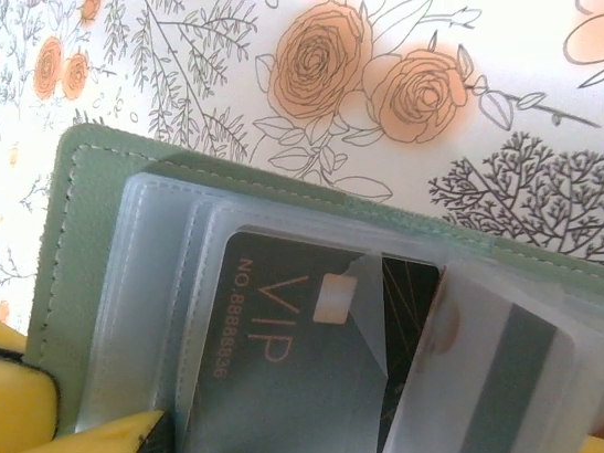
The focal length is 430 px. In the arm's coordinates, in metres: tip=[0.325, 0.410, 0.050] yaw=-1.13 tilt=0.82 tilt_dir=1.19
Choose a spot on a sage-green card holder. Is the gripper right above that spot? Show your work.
Sage-green card holder: at (92, 210)
Going straight down, the gripper lands at: (314, 429)
Error right in the picture ≈ -0.014 m
Error up in the picture ≈ 0.042 m
Picture right, in the arm's axes = (cos(yaw), sin(yaw)) = (cos(-1.13), sin(-1.13)) = (0.427, -0.904)
Picture up, in the arm's axes = (-sin(yaw), cos(yaw)) = (0.904, 0.427)
Move = error right × picture right + error up × picture up = -0.014 × (0.427, -0.904) + 0.042 × (0.904, 0.427) = (0.032, 0.031) m
Goal = tip + move = (0.325, 0.410) + (0.032, 0.031) = (0.357, 0.441) m
Distance to move = √(0.032² + 0.031²) = 0.045 m
Lined up (within 0.02 m)? 0.045 ≥ 0.02, so no
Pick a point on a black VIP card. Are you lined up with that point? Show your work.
Black VIP card: at (285, 365)
Going straight down, the gripper lands at: (314, 429)
Error right in the picture ≈ 0.006 m (measured parallel to the ground, though from here the point appears left of the landing spot)
Error up in the picture ≈ 0.015 m
Picture right, in the arm's axes = (cos(yaw), sin(yaw)) = (cos(-1.13), sin(-1.13)) = (0.427, -0.904)
Picture up, in the arm's axes = (-sin(yaw), cos(yaw)) = (0.904, 0.427)
Move = error right × picture right + error up × picture up = 0.006 × (0.427, -0.904) + 0.015 × (0.904, 0.427) = (0.016, 0.001) m
Goal = tip + move = (0.325, 0.410) + (0.016, 0.001) = (0.341, 0.411) m
Distance to move = √(0.016² + 0.001²) = 0.016 m
Lined up (within 0.02 m)? 0.016 < 0.02, so yes
